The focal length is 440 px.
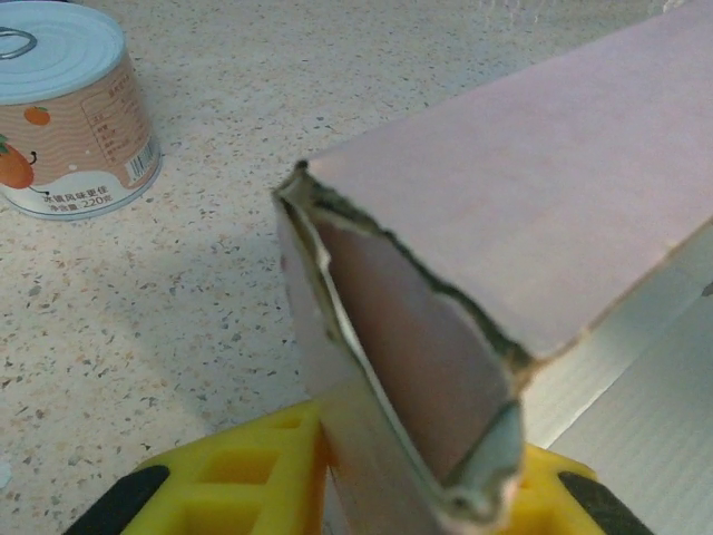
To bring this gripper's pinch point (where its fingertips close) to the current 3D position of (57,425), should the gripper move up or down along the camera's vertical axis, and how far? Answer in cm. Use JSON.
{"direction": "down", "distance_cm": 1.9}

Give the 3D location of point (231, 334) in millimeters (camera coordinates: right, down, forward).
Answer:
(-49, 27, 171)

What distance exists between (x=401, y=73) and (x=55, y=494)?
11.66 inches

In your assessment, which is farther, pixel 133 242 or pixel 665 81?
pixel 133 242

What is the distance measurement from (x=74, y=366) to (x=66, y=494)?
44 mm

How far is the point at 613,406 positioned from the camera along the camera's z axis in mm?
166

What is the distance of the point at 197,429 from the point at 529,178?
136 millimetres

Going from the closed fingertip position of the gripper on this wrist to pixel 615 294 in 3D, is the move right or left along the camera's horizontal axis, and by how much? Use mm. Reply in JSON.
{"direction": "right", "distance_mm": 28}

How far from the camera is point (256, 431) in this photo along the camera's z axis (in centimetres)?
7.5

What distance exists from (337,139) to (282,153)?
3.3 centimetres

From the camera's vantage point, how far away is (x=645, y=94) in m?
0.075

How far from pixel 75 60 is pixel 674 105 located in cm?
20.0

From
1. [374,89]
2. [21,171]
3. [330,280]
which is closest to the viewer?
[330,280]

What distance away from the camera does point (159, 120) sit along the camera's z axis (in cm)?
24.8

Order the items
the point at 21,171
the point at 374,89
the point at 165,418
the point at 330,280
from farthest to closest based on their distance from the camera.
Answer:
the point at 374,89, the point at 21,171, the point at 165,418, the point at 330,280

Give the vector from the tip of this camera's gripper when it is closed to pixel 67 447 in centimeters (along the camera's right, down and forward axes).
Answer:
(-9.6, 2.5, 4.8)

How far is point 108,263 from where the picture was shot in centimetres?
18.6

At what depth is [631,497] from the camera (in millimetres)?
147

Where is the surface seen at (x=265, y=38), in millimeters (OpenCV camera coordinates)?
(-67, -168, 317)

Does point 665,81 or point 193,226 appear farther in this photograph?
point 193,226

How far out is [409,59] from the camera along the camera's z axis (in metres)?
0.316

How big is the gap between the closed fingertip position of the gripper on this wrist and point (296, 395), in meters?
0.071

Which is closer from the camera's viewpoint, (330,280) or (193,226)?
(330,280)

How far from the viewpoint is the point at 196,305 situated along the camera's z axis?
0.177 meters

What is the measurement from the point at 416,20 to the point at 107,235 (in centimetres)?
29.8

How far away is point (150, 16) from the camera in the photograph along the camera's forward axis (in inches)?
12.72

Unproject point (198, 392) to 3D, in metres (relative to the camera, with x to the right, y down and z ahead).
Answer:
(-0.057, 0.045, 0.156)
